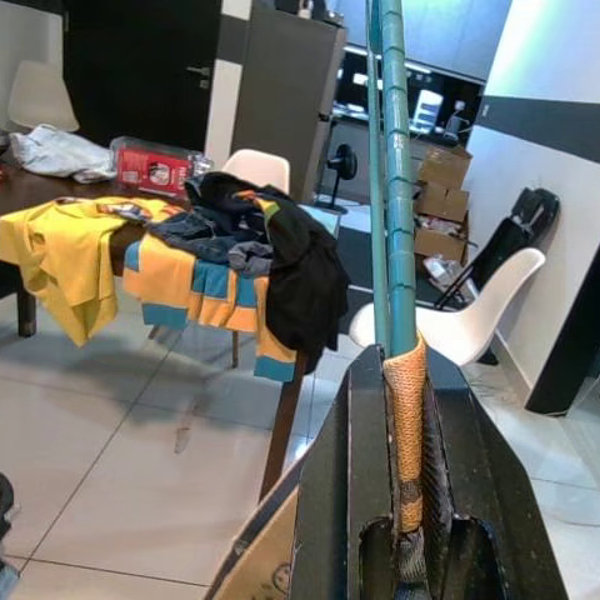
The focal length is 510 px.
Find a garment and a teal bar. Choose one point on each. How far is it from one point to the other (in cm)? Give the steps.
Garment: at (249, 256), depth ≈ 99.2 cm
Teal bar: at (405, 255), depth ≈ 9.6 cm
Gap across the image ≈ 22.6 cm
Depth gap = 99.2 − 9.6 = 89.6 cm
Total distance = √(gap across the image² + depth gap²) = √(22.6² + 89.6²) = 92.4 cm
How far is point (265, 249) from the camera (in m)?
1.004
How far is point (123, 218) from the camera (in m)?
1.052
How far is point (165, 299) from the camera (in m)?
0.967
